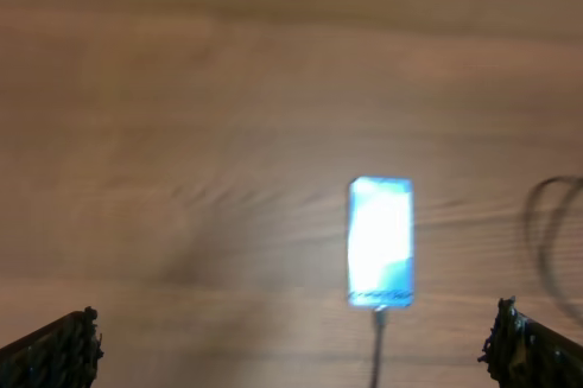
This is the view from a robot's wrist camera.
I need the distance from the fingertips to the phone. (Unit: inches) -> about 15.9 inches
